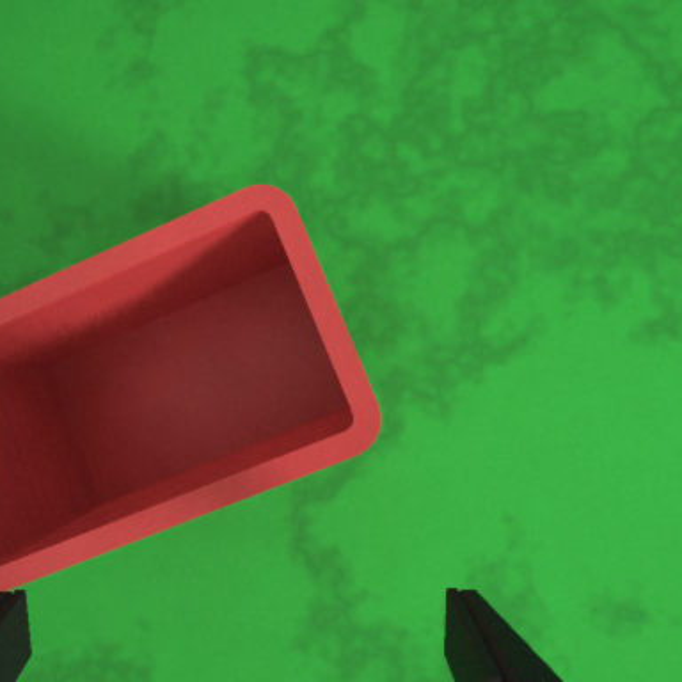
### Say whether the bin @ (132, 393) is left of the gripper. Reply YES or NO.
YES.

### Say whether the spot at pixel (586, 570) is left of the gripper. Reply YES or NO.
NO.

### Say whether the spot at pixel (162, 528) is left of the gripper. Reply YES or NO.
YES.

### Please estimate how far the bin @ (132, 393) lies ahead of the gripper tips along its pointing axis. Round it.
Roughly 11 cm.

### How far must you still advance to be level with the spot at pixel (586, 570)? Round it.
Roughly 8 cm.

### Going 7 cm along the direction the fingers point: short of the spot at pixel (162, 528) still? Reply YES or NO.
NO.

